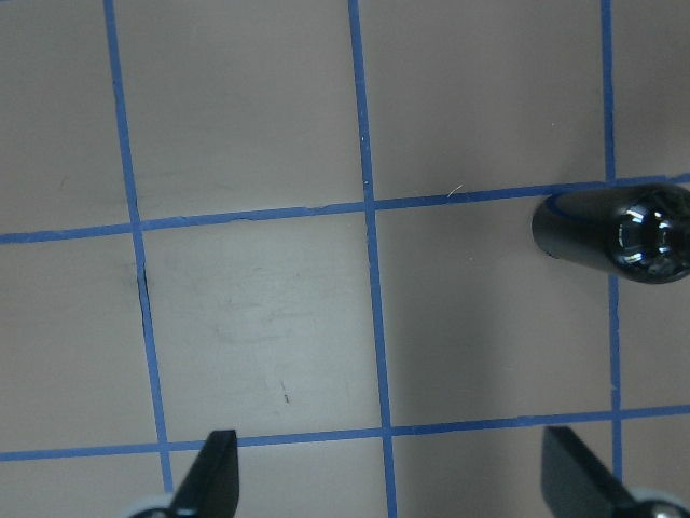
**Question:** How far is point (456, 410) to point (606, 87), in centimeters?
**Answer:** 35.6 centimeters

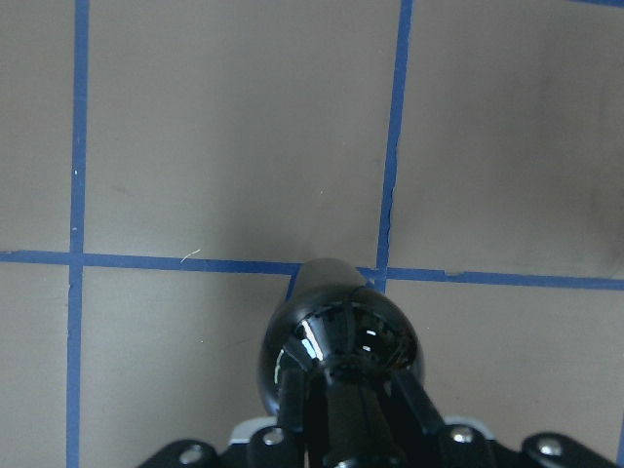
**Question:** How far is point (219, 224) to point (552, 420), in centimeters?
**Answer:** 34.2 centimeters

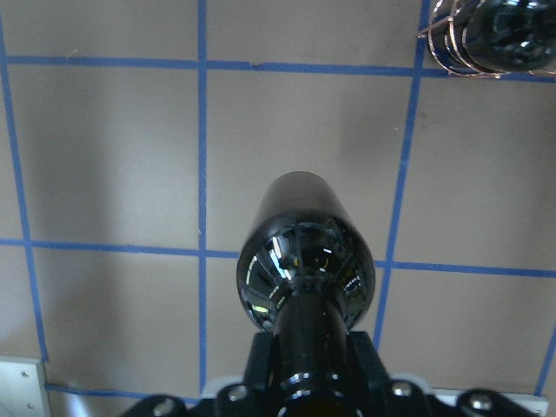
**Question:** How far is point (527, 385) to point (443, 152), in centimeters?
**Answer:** 36.9 centimeters

